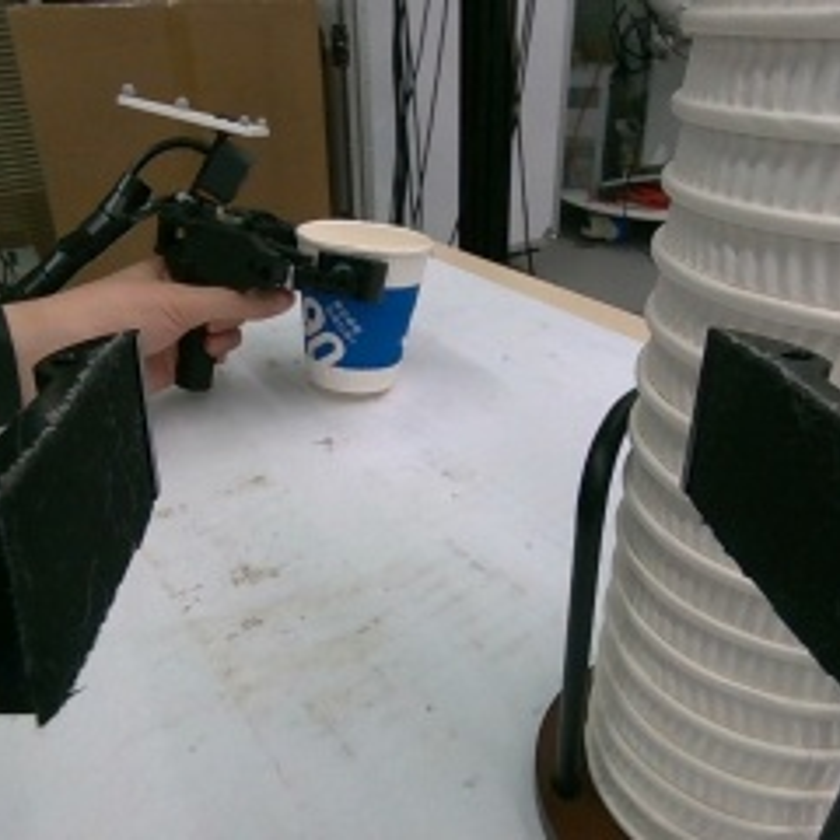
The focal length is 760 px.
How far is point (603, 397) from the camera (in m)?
0.473
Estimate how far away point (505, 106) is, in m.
1.527
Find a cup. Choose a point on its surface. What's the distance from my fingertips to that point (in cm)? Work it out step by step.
Where the fingertips would meet: at (420, 463), depth ≈ 11.2 cm
Cup: at (351, 327), depth ≈ 44.8 cm
Ahead = object depth - fingertip depth = 44.8 - 11.2 = 33.6 cm
Right of the fingertips ≈ -1.4 cm
Down from the fingertips ≈ -6.0 cm
Total distance = √(ahead² + right² + down²) = √(33.6² + (-1.4)² + (-6.0)²) = 34.2 cm
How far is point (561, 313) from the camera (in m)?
0.598
